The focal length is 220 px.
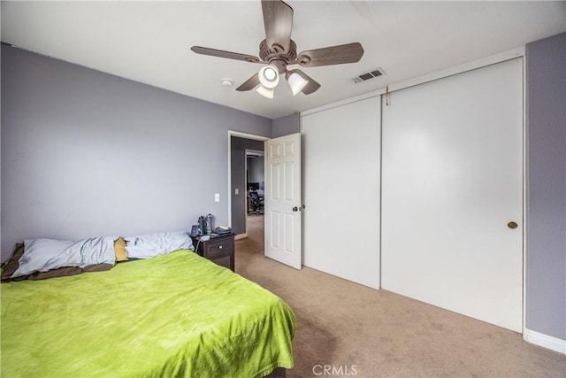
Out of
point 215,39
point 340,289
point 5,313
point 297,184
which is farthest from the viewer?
point 297,184

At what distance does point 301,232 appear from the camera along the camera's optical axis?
3.41m

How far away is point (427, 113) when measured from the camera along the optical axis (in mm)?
2357

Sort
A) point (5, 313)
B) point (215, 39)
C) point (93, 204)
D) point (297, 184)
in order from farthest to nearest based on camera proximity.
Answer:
1. point (297, 184)
2. point (93, 204)
3. point (215, 39)
4. point (5, 313)

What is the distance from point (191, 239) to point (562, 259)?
3.36 meters

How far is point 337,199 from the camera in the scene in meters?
3.08

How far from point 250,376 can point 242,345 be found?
16cm

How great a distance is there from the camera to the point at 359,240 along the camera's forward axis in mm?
2873

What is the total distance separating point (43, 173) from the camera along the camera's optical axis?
1.95m

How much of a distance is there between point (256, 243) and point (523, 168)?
4.07 meters

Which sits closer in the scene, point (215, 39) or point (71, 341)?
point (71, 341)

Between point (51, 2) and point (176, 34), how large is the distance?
2.33ft

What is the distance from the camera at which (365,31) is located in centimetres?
165

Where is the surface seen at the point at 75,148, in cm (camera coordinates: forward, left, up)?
(210, 198, 39)

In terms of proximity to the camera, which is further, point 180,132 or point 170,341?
point 180,132

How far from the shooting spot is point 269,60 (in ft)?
4.57

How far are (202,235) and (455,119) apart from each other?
3045 millimetres

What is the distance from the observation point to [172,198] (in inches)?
107

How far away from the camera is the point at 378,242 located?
8.91 ft

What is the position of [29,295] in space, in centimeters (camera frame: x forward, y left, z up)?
(144, 166, -70)

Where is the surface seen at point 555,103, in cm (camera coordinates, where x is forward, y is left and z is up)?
(170, -211, 66)

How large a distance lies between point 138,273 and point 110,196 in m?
0.98

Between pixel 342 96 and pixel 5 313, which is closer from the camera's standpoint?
pixel 5 313
